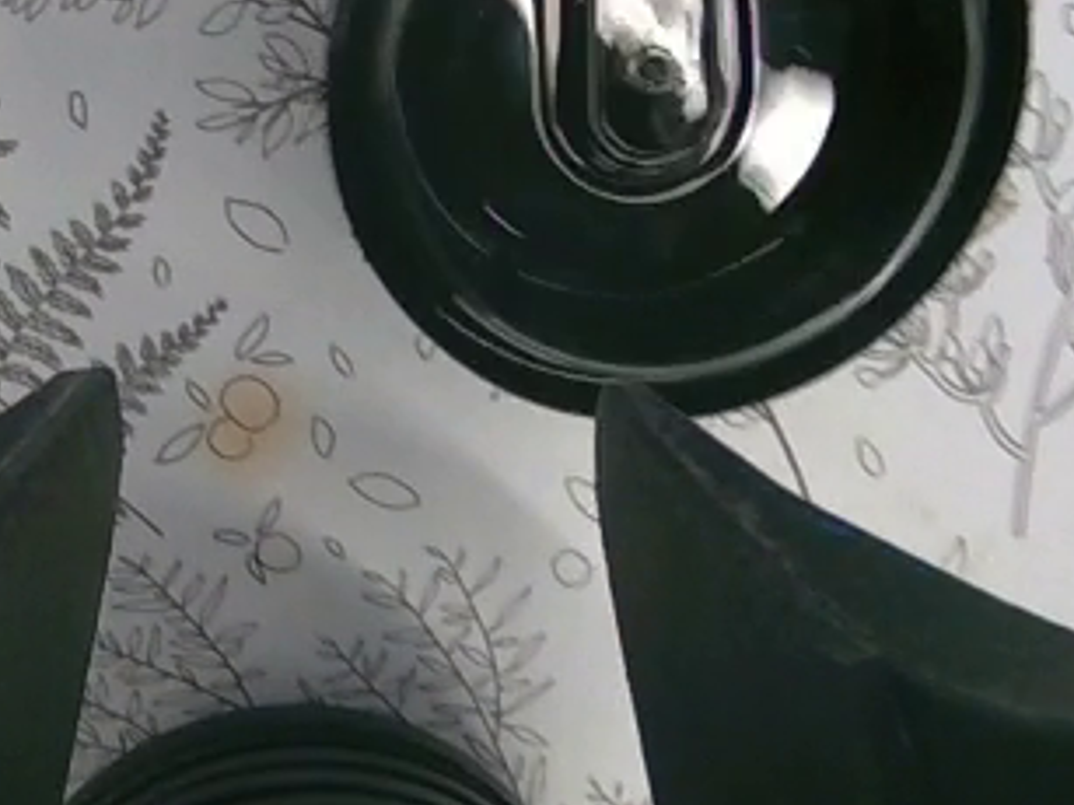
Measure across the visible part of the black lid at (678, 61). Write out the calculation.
Actual size ≈ 8.9 cm
Edge pixels: (330, 61), (1023, 61)
Size in pixels = 1023 - 330 = 693 px
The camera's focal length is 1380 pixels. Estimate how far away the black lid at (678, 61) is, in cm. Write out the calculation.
Depth = focal length × actual size / size in pixels = 1380 × 8.9 / 693 = 17.7 cm
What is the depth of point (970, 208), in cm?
18.0
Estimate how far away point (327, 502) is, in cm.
20.8
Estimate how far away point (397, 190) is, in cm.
18.2
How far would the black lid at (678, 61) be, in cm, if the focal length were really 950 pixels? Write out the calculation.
Depth = focal length × actual size / size in pixels = 950 × 8.9 / 693 = 12.2 cm
